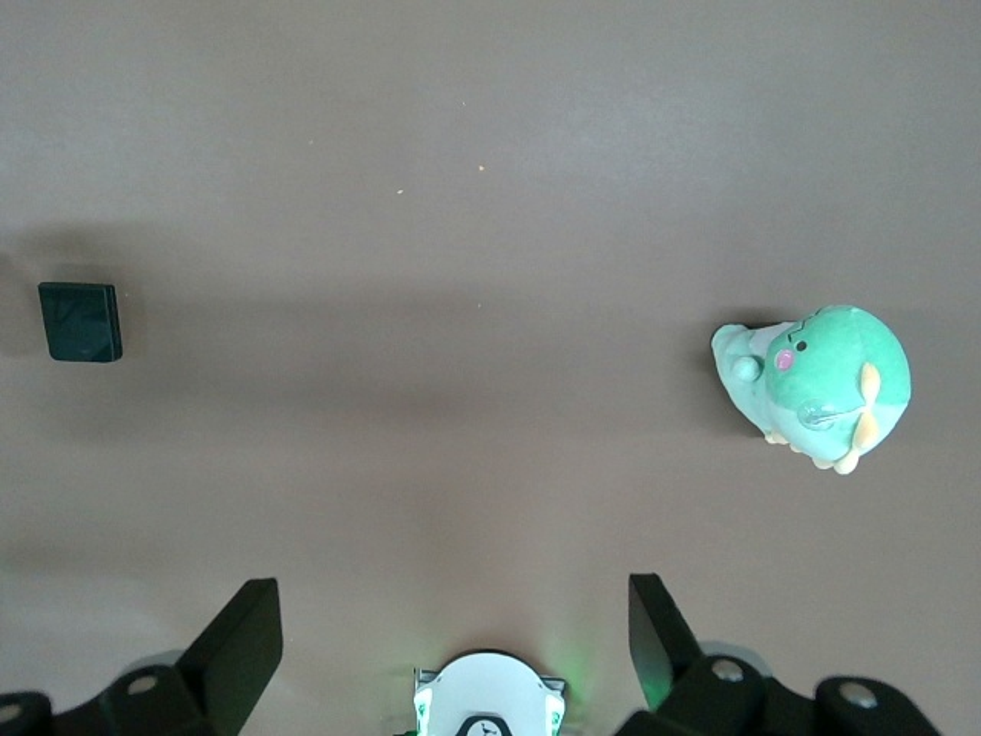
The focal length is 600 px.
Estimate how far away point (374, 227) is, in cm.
60.1
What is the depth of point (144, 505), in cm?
70.3
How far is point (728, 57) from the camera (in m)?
0.543
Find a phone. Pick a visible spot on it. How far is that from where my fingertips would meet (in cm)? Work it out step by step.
Where the fingertips would meet: pixel (454, 586), depth: about 16.4 cm
Phone: pixel (82, 321), depth: about 62.3 cm
Ahead = object depth - fingertip depth = 62.3 - 16.4 = 45.9 cm
Right of the fingertips: about -42.6 cm
Down from the fingertips: about -11.2 cm
Straight-line distance = sqrt(ahead^2 + right^2 + down^2) = sqrt(45.9^2 + (-42.6)^2 + (-11.2)^2) = 63.6 cm
